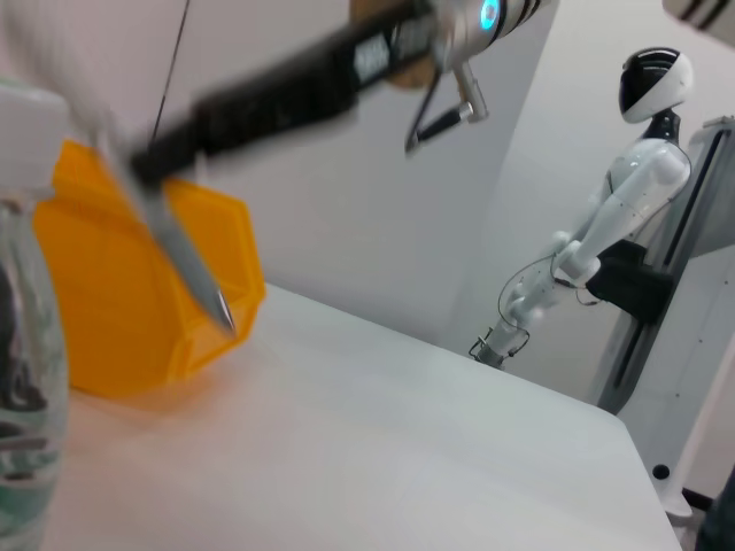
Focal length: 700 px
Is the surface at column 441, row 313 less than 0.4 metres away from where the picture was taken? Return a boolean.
false
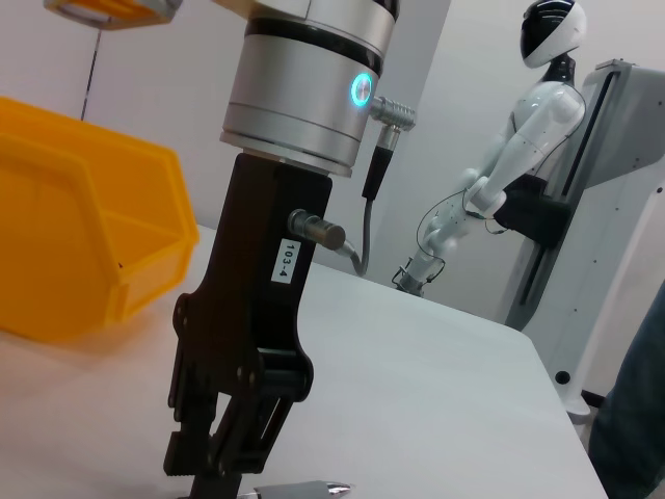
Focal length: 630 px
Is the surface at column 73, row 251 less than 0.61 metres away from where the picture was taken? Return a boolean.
true
